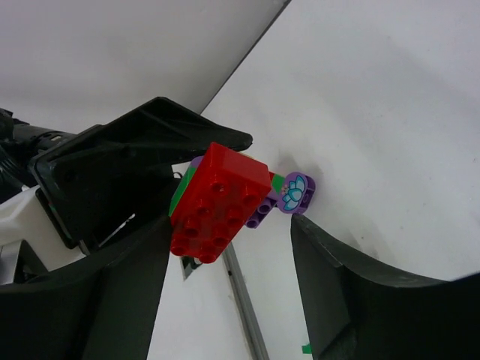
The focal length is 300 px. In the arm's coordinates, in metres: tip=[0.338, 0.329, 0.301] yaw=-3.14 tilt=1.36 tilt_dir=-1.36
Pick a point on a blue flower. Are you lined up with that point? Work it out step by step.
Blue flower: at (292, 198)
Going straight down, the gripper lands at: (233, 220)
Error right in the image ≈ -0.121 m (measured in the arm's xy plane; from this camera angle, the point appears right of the landing spot)
Error up in the image ≈ 0.103 m
Image right, in the arm's axes = (cos(yaw), sin(yaw)) = (cos(-3.14), sin(-3.14)) = (-1.000, -0.002)
Image up, in the arm's axes = (-sin(yaw), cos(yaw)) = (0.002, -1.000)
Move = error right × image right + error up × image up = -0.121 × (-1.000, -0.002) + 0.103 × (0.002, -1.000) = (0.121, -0.103) m
Target = tip + move = (0.338, 0.329) + (0.121, -0.103) = (0.459, 0.226) m
Length of the move = √(0.121² + (-0.103)²) = 0.159 m
Lined up (within 0.02 m)? 0.159 ≥ 0.02, so no
